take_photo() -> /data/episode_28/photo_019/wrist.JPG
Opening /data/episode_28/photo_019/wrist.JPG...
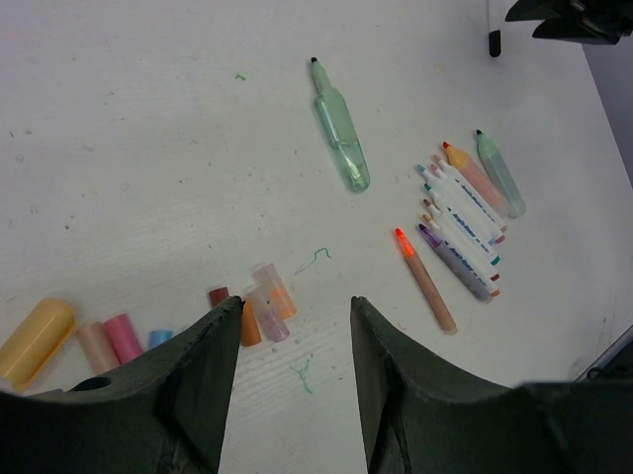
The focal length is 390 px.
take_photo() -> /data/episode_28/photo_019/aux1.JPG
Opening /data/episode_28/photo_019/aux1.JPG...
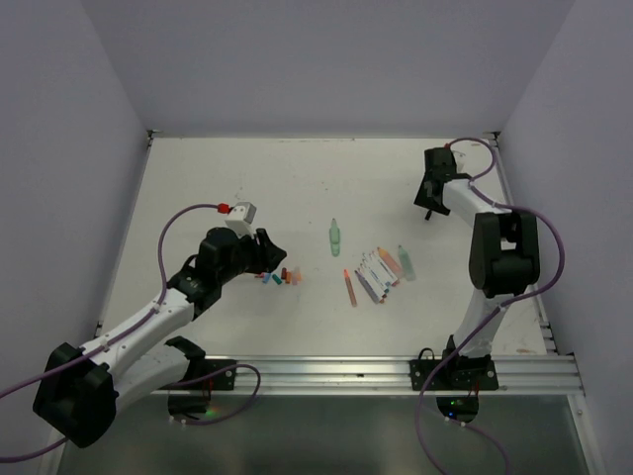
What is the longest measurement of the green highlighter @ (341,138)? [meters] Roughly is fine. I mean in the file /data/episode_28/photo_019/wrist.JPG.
0.12
